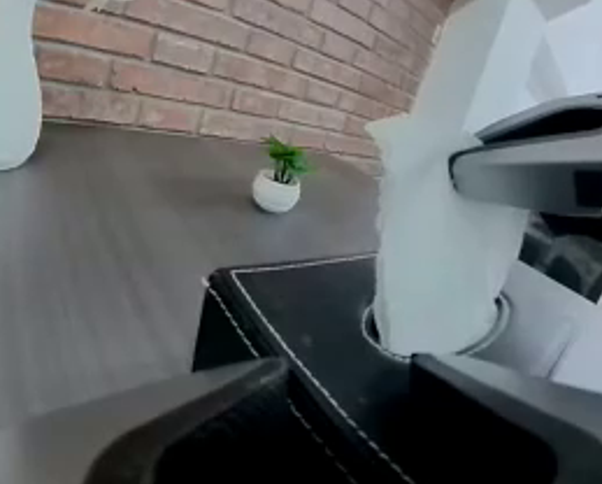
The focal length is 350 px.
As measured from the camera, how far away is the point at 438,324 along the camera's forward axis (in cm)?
14.7

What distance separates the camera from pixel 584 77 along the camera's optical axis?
187.6cm

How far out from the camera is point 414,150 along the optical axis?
5.86 inches

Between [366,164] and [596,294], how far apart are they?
84.7 cm

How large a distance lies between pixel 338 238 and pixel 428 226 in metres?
0.285

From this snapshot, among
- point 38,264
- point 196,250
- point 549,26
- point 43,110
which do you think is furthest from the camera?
point 549,26

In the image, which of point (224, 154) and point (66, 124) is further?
point (224, 154)

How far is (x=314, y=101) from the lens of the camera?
792mm

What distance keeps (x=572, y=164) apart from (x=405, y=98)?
1.010 m

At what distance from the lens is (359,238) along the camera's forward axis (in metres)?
0.468

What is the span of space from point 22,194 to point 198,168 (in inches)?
9.92

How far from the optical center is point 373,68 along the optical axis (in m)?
0.852

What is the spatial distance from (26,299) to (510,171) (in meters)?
0.290

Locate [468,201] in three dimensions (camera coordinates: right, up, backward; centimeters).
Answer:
(8.7, 2.0, -16.8)

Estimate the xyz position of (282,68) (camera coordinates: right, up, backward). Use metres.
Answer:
(-0.046, 0.367, -0.689)

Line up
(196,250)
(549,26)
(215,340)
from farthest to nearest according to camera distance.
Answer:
(549,26) > (196,250) > (215,340)

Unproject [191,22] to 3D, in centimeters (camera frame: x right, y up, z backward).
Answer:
(-19.8, 37.3, -52.6)

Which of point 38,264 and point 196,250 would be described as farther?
point 196,250

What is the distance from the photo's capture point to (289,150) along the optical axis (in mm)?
428

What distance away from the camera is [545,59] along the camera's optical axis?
53.44 inches

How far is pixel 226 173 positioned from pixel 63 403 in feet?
1.351

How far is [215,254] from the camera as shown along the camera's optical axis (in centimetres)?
32.7

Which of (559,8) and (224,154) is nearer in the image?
(224,154)
